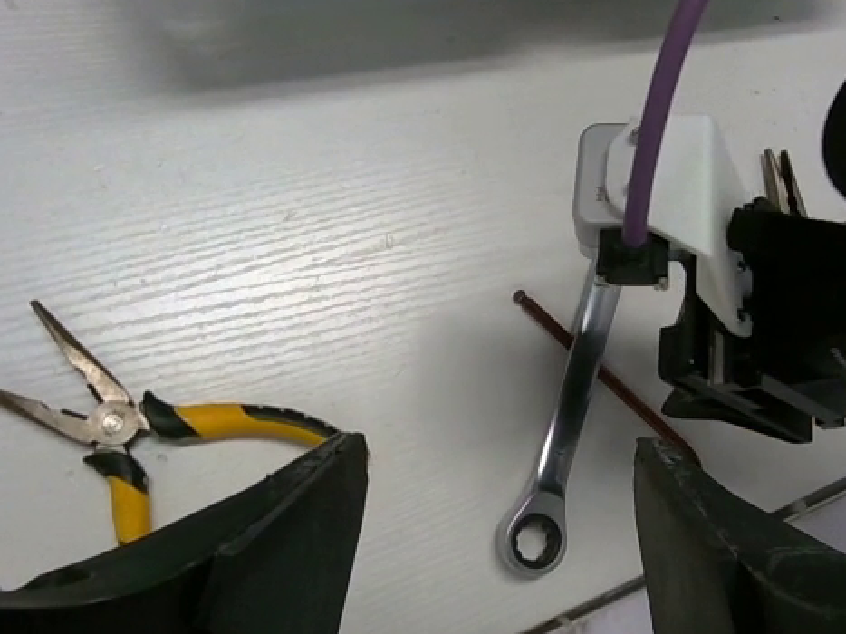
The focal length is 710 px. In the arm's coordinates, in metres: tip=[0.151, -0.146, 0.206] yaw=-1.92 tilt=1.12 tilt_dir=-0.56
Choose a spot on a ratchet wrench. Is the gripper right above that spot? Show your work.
Ratchet wrench: at (538, 513)
Where the gripper would land: (348, 484)
Offset right in the picture ~ 0.090 m
Offset up in the picture ~ -0.014 m
Picture right, in the arm's axes = (cos(yaw), sin(yaw)) = (cos(-1.92), sin(-1.92)) = (-0.342, -0.940)
Picture up, in the arm's axes = (-sin(yaw), cos(yaw)) = (0.940, -0.342)
Move = offset right * picture right + offset up * picture up = 0.090 * (-0.342, -0.940) + (-0.014) * (0.940, -0.342) = (-0.044, -0.080) m
Target = tip + move = (0.151, -0.146) + (-0.044, -0.080) = (0.107, -0.226) m
Length of the move = sqrt((-0.044)**2 + (-0.080)**2) = 0.091 m
Lined up (within 0.02 m)? 0.091 >= 0.02, so no
